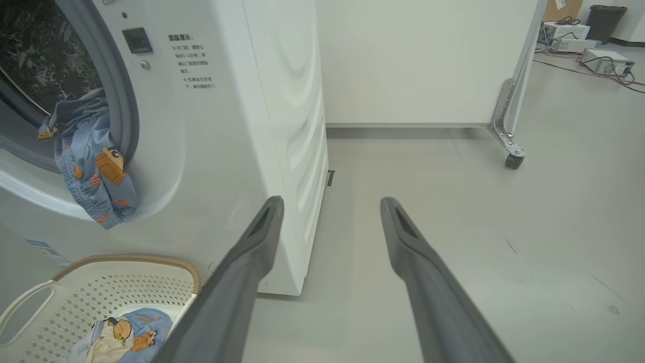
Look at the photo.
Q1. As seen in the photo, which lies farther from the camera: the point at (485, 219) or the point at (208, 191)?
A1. the point at (485, 219)

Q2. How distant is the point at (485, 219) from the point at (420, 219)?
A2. about 15.5 cm

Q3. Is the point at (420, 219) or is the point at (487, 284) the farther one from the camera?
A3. the point at (420, 219)

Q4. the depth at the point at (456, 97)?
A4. about 79.2 cm

